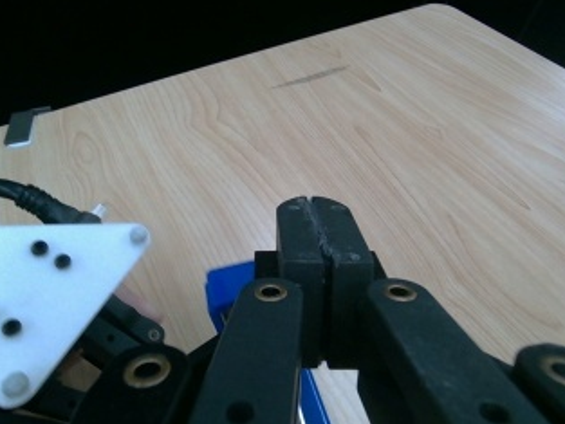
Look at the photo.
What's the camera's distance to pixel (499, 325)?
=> 9.4 in
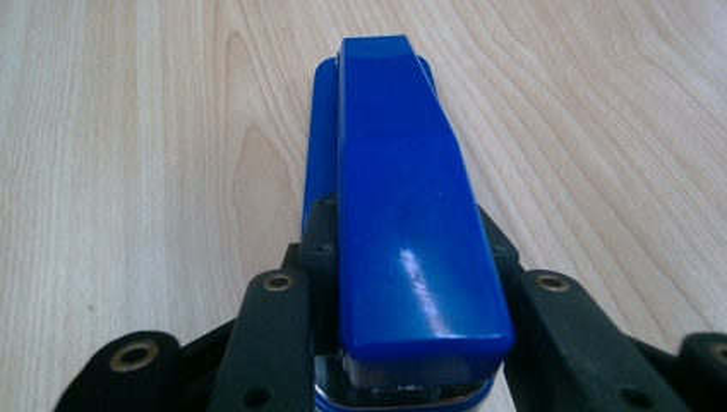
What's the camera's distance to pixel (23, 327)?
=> 4.8 in
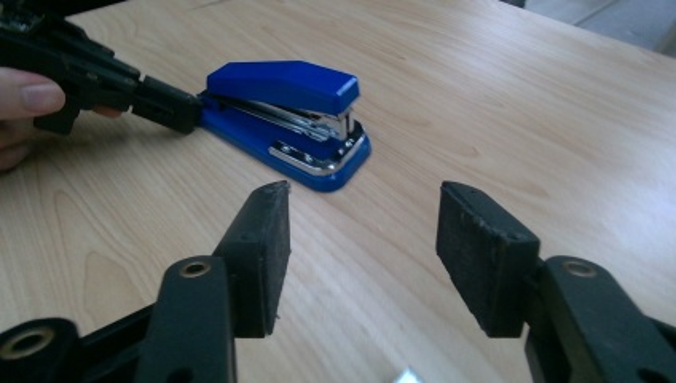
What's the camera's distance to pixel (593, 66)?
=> 12.2 in
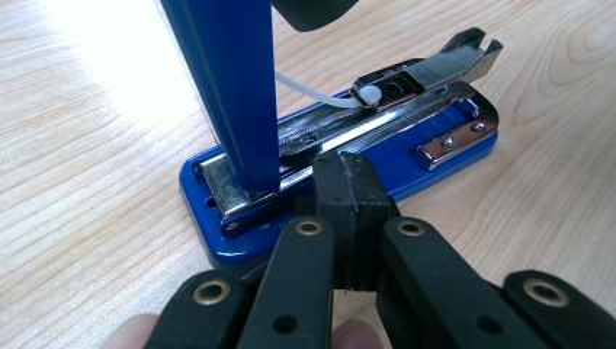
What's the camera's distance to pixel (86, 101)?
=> 5.9 in
